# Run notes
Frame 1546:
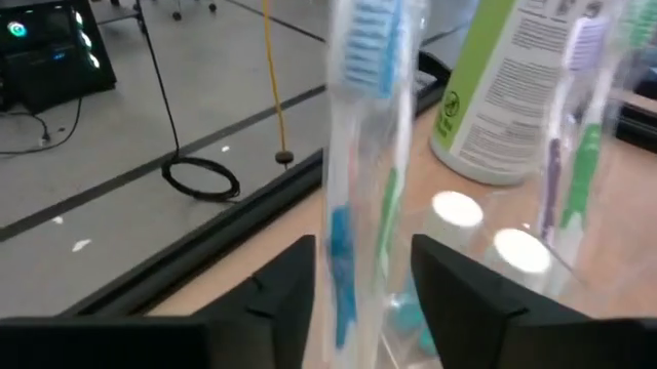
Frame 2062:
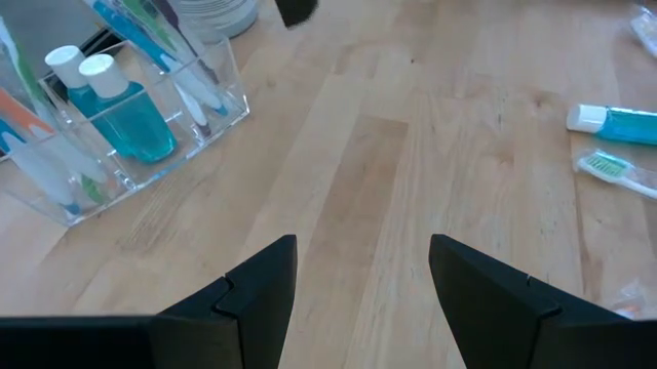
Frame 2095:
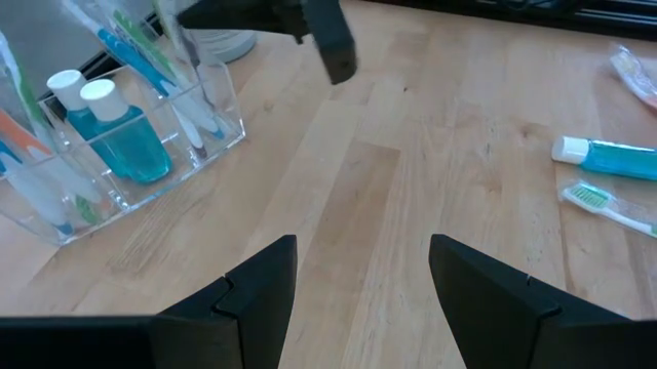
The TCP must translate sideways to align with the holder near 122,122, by 16.2cm to the left.
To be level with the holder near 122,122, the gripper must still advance 14.3cm.
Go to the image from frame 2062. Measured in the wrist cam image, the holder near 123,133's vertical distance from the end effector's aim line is 1.0cm up.
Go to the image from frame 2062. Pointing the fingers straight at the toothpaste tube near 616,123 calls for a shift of 22.6cm to the right and 1.3cm up.
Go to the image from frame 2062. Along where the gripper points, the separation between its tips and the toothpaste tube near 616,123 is 17.9cm.
